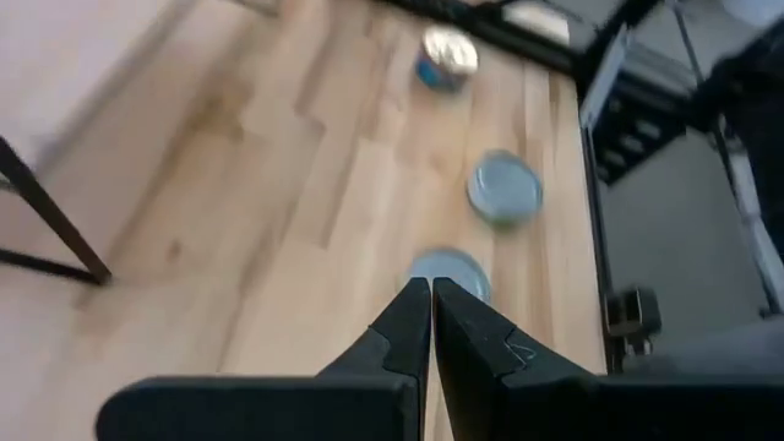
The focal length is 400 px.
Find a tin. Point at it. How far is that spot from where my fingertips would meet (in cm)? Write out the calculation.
Where the fingertips would meet: at (432, 293), depth: about 11.0 cm
Tin: at (447, 61), depth: about 52.6 cm
Forward = object depth - fingertip depth = 52.6 - 11.0 = 41.6 cm
Right of the fingertips: about 6.0 cm
Down from the fingertips: about -23.5 cm
Distance = sqrt(forward^2 + right^2 + down^2) = sqrt(41.6^2 + 6.0^2 + (-23.5)^2) = 48.2 cm
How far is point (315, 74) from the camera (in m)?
0.501
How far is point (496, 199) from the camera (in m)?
0.449
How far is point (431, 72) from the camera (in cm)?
53.9
